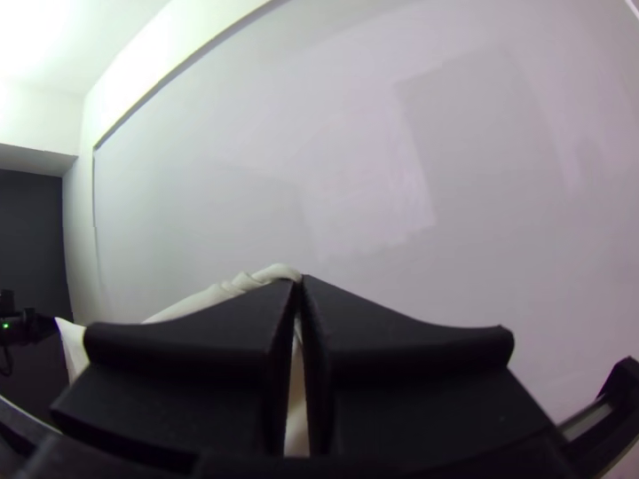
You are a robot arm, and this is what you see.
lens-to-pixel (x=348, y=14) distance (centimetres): 52
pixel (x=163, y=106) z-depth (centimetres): 80
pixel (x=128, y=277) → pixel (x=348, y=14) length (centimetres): 103
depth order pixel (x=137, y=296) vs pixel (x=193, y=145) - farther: pixel (x=137, y=296)
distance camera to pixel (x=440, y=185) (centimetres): 47
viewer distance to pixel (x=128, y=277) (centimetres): 90
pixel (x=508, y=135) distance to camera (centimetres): 41
